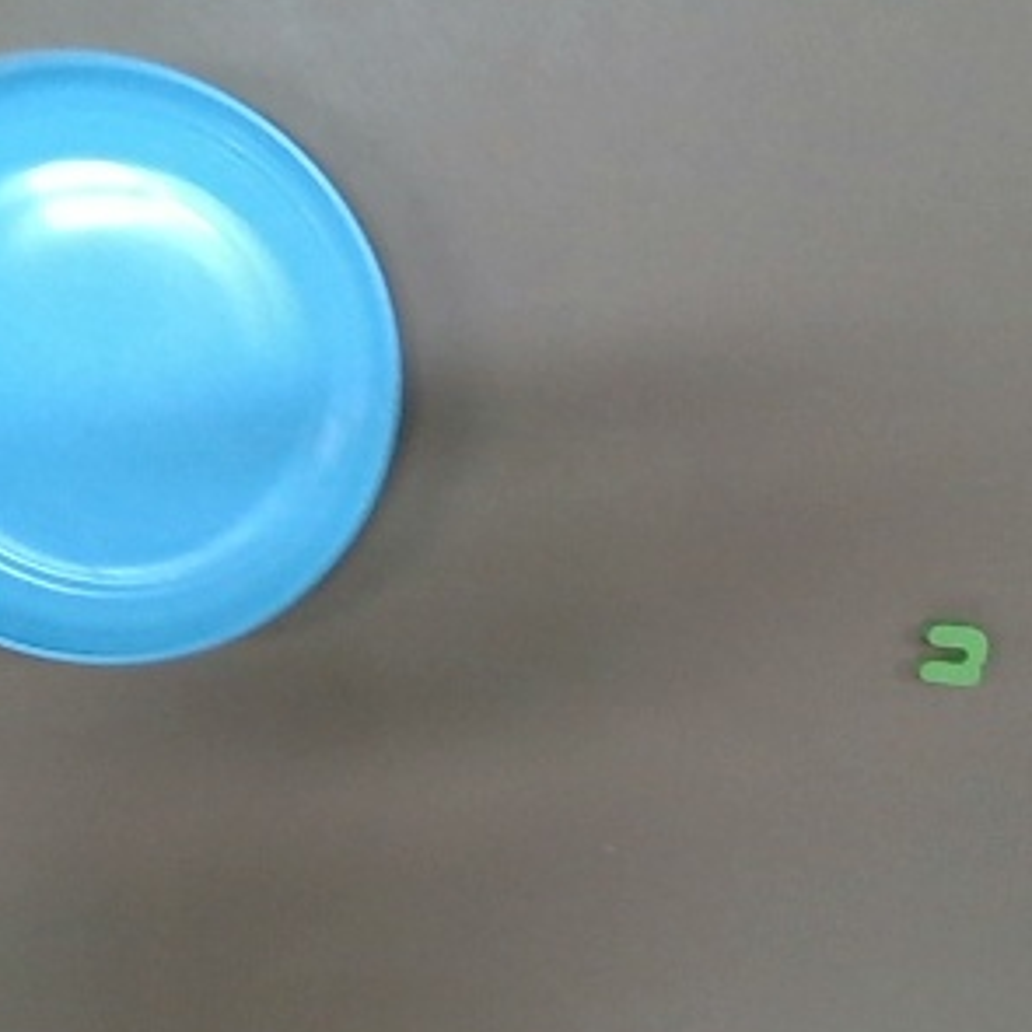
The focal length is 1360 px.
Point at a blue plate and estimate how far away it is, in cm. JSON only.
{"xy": [89, 383], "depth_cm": 45.7}
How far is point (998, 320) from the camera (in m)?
0.476
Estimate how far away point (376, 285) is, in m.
0.433
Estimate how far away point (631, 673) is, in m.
0.506
